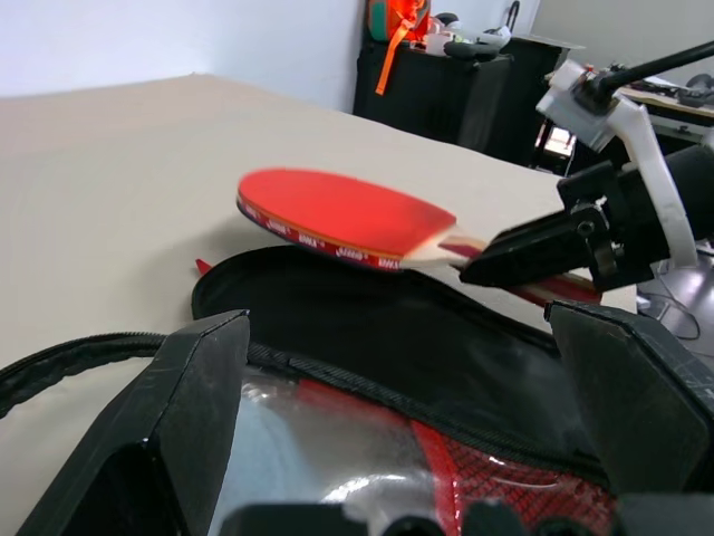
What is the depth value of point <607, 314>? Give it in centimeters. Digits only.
8.3
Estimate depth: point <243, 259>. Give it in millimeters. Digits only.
282
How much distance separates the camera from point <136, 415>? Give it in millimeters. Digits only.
61
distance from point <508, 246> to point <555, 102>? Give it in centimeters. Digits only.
7.4
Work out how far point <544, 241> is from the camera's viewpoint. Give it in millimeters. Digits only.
218
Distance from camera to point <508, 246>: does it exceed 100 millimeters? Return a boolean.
true
